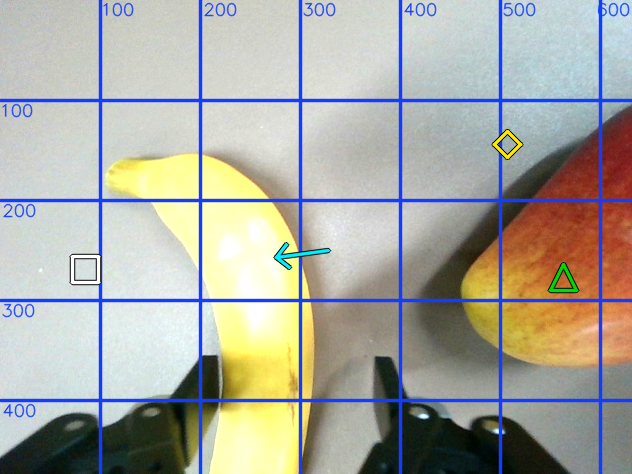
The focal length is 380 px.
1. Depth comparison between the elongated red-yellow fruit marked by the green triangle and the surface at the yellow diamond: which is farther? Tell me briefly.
The surface at the yellow diamond is deeper.
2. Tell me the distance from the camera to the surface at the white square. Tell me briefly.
Somewhere near 191 mm.
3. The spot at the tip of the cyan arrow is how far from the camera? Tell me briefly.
144 mm from the camera.
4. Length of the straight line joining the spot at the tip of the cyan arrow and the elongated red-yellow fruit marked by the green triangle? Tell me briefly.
Around 95 mm, point to point.
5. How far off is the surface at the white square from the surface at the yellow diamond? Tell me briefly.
They're about 206 mm apart.
